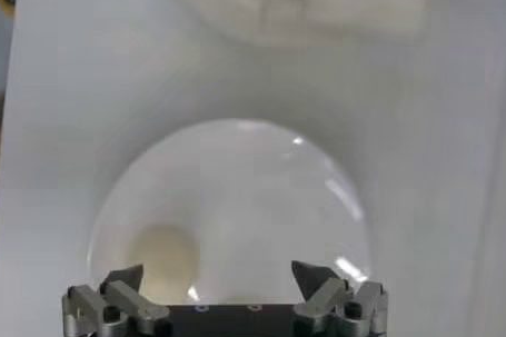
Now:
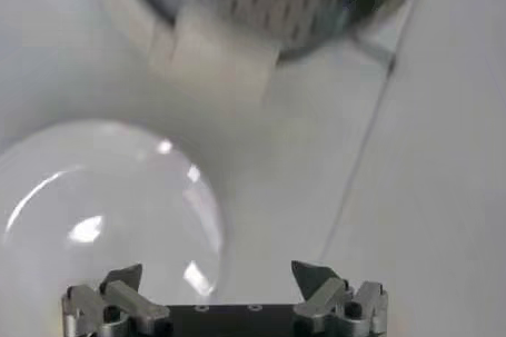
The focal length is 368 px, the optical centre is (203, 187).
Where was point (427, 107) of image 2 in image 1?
out of view
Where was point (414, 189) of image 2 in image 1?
out of view
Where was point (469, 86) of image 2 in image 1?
out of view
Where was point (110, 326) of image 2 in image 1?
on the gripper
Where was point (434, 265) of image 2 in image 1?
out of view
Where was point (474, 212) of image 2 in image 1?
out of view
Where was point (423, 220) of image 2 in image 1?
out of view
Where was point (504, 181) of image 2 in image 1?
out of view
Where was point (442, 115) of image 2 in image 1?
out of view
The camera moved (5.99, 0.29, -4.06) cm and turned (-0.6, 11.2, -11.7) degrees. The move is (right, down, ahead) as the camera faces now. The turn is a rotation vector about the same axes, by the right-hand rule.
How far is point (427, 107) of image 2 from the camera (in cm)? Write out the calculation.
In image 1: out of view, so can't triangulate
Depth by eye ≈ 60.9 cm
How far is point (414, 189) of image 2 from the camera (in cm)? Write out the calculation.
In image 1: out of view, so can't triangulate
Depth by eye ≈ 62.0 cm
